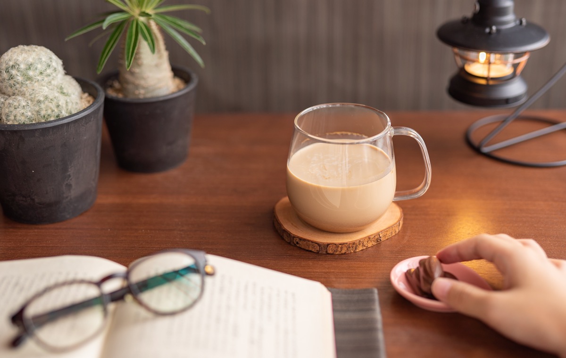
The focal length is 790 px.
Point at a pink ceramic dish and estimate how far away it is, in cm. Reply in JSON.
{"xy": [429, 302], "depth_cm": 54.0}
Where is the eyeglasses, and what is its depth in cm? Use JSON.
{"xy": [91, 304], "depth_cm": 51.3}
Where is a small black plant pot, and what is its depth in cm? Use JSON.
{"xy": [152, 126], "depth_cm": 70.6}
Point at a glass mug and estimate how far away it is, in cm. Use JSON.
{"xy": [346, 166], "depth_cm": 58.6}
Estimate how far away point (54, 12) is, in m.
0.829
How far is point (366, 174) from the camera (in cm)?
58.7
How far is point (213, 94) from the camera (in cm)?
89.2
